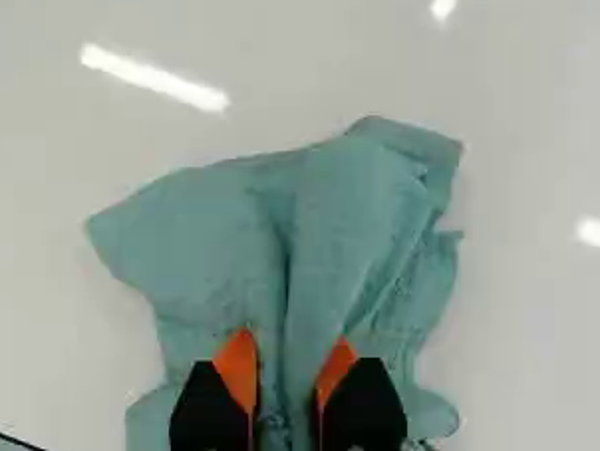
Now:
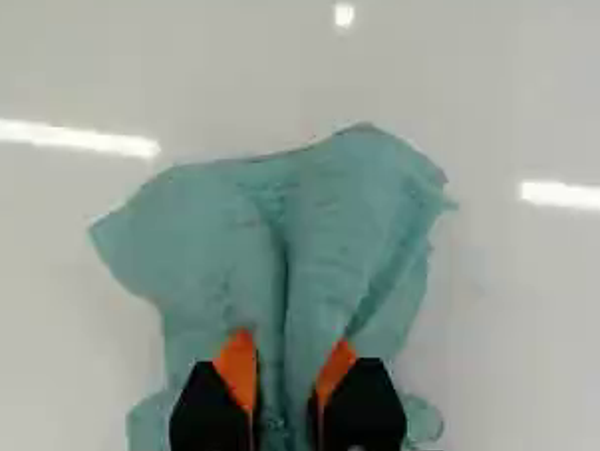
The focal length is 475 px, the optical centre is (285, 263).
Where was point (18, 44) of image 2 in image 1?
[262, 0]
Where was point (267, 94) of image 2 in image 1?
[530, 114]
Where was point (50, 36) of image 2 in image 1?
out of view
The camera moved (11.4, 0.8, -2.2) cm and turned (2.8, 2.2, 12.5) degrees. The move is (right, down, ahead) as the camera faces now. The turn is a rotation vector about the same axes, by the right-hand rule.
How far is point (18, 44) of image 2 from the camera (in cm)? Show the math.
Same point in image 1: (262, 0)
Lens distortion: small
Without the rotation = (262, 0) rotated by (-2.8, -2.2, -12.5) degrees = (192, 41)
Parallax in x = 192 - 18 = 174 px
Pixels from centre = 192 - 285 = -93 px
Depth = (focal length × move right - pixels from centre × move ahead) / parallax = (475 × 11.4 - (-93) × (-2.2)) / 174 = (5415 - 204.6) / 174 = 5210.4 / 174 = 29.9 cm
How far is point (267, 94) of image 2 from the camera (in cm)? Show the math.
Same point in image 1: (530, 114)
Lens distortion: small
Without the rotation = (530, 114) rotated by (-2.8, -2.2, -12.5) degrees = (470, 96)
Parallax in x = 470 - 267 = 203 px
Pixels from centre = 470 - 285 = 185 px
Depth = (focal length × move right - pixels from centre × move ahead) / parallax = (475 × 11.4 - 185 × (-2.2)) / 203 = (5415 - (-407)) / 203 = 5822 / 203 = 28.7 cm
